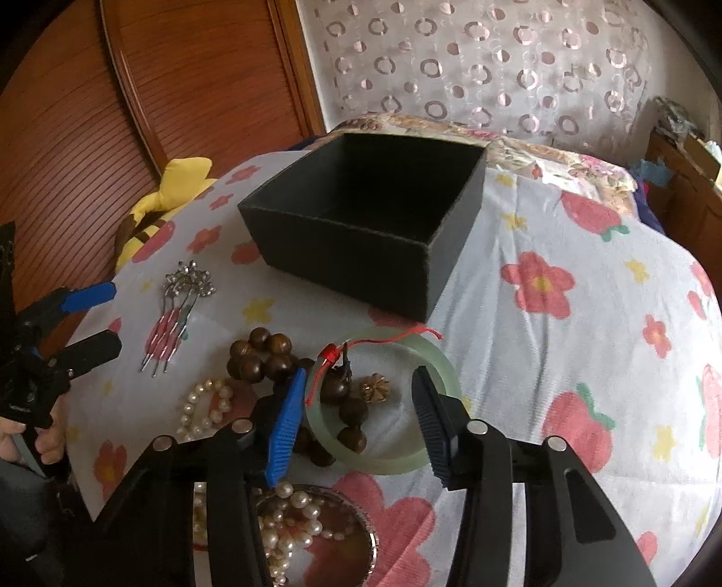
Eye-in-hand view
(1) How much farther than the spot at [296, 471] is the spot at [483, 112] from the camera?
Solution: 1.275 meters
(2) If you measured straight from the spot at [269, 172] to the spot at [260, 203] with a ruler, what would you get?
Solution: 0.199 meters
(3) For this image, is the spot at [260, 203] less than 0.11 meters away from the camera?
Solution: no
